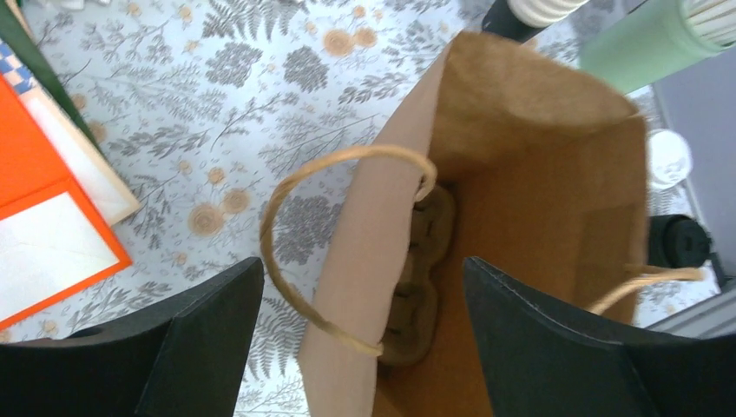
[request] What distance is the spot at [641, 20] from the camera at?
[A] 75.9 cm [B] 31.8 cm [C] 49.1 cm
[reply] [C]
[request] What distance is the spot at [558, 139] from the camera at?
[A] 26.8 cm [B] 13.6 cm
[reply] [A]
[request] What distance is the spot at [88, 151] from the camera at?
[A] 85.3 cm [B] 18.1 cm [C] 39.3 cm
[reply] [C]
